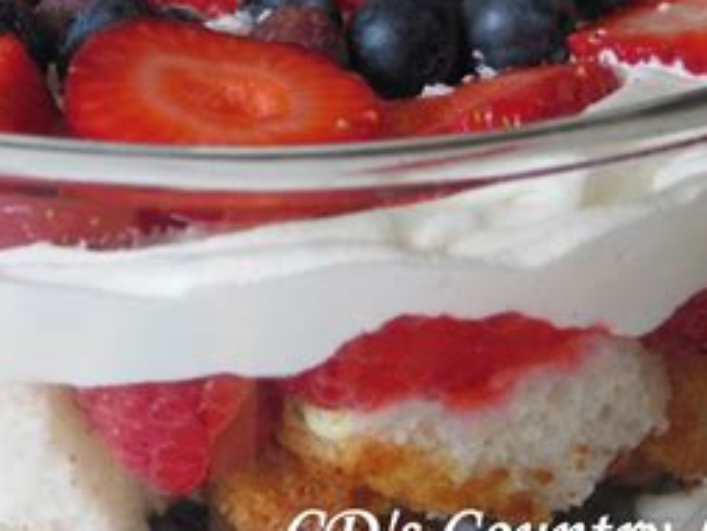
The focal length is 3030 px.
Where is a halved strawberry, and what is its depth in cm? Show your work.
Position in the image: (210, 90)
Opposite edges: (68, 76), (375, 104)
Size in pixels = √((375 − 68)² + (104 − 76)²) = 308 px
Physical size ≈ 3.4 cm
Distance = focal length × physical size / size in pixels = 3030 × 3.4 / 308 = 33.4 cm
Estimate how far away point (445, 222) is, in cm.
31.1
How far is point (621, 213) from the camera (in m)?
0.314
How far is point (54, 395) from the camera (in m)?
0.314
